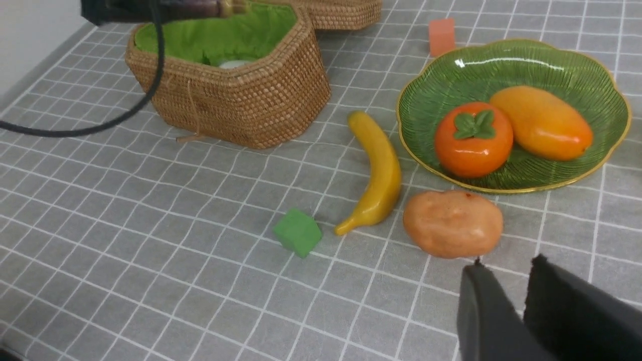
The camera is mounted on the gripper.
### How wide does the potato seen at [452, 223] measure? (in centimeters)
I'd put it at 7 centimeters.

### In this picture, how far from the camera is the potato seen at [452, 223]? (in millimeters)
Depth: 426 millimeters.

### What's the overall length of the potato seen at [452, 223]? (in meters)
Roughly 0.09 meters at its longest.

